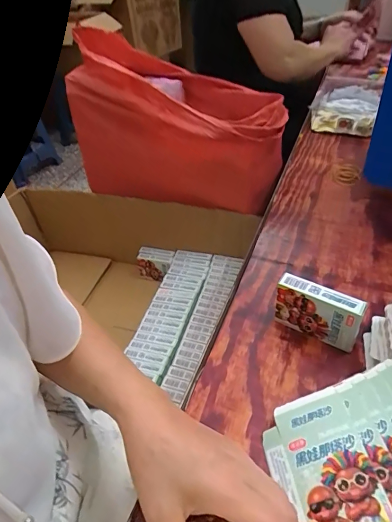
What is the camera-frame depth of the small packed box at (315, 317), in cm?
42.9
